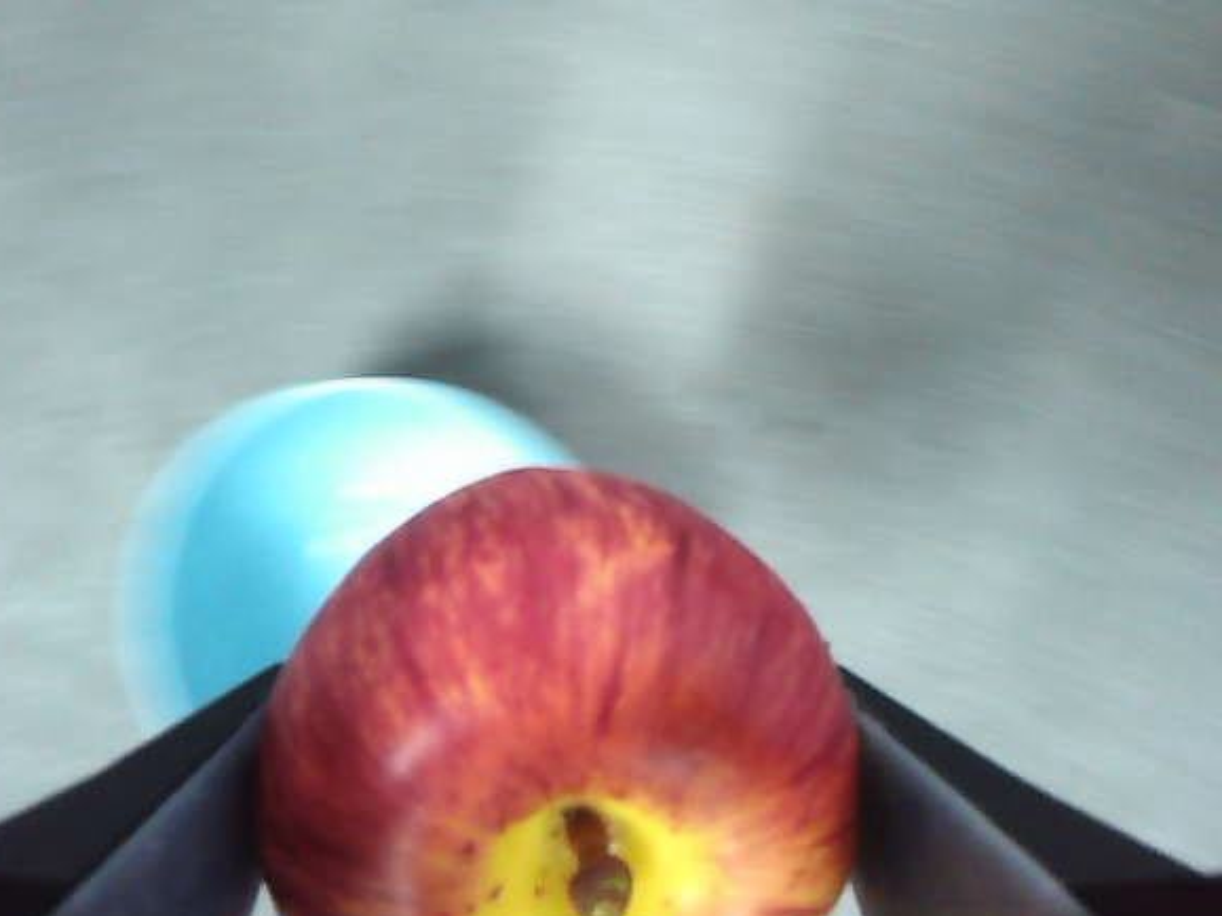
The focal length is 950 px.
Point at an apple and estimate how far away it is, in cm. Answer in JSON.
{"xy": [562, 716], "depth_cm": 9.1}
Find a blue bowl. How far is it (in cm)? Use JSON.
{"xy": [262, 511], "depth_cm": 26.8}
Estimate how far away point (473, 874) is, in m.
0.092
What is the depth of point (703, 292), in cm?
26.9
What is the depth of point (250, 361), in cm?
29.0
